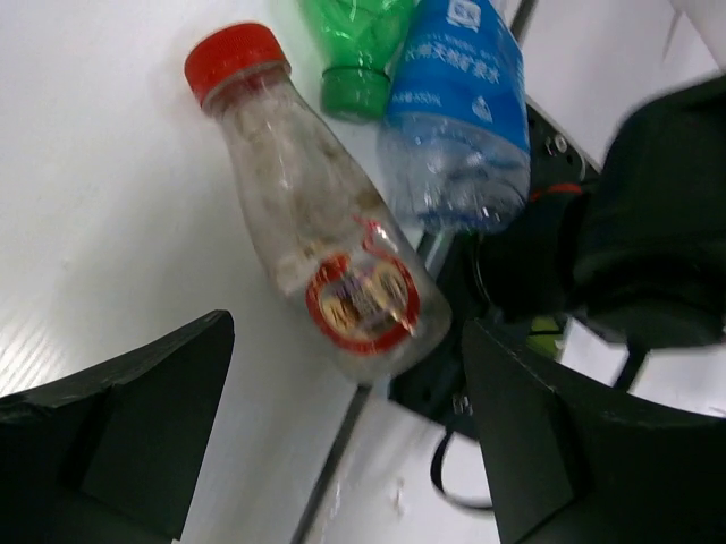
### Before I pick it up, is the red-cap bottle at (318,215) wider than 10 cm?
no

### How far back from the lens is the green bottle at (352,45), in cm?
19.8 cm

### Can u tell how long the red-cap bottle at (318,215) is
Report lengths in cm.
14.6 cm

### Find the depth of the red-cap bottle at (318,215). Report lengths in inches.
6.8 in

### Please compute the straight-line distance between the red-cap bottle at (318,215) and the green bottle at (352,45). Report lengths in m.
0.085 m

